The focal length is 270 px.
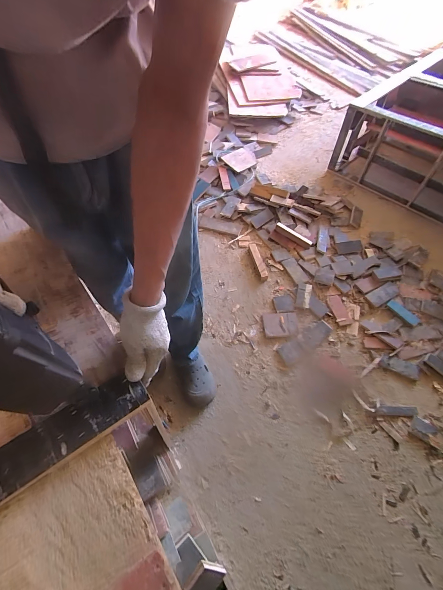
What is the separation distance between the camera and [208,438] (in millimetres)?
956

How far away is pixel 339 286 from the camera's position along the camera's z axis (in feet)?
4.302

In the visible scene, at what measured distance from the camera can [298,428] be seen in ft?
3.163

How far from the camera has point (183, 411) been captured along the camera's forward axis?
1.002 m

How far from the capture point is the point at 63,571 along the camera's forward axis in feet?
1.016

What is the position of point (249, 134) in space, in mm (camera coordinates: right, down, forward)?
(221, -1247, 2123)

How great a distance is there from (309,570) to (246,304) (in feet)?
2.949

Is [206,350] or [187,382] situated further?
[206,350]

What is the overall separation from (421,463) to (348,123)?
174.6 cm

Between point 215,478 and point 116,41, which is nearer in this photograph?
point 116,41

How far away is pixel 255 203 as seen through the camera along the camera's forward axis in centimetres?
163.5

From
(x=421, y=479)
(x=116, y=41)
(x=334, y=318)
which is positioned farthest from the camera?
(x=334, y=318)

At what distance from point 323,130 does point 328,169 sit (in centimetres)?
42.0

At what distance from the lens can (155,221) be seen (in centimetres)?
35.0

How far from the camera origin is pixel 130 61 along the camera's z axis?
306mm

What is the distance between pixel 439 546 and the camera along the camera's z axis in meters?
0.785

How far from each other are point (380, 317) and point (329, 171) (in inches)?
42.46

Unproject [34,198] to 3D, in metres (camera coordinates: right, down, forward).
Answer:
(-0.284, -0.147, 0.413)

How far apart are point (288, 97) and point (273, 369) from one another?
227.9cm

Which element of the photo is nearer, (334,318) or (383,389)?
(383,389)

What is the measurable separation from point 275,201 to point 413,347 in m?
1.022

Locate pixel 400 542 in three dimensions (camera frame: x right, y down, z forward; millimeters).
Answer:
(519, 716, 789)

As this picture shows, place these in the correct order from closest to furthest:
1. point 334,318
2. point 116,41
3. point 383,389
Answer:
point 116,41 → point 383,389 → point 334,318
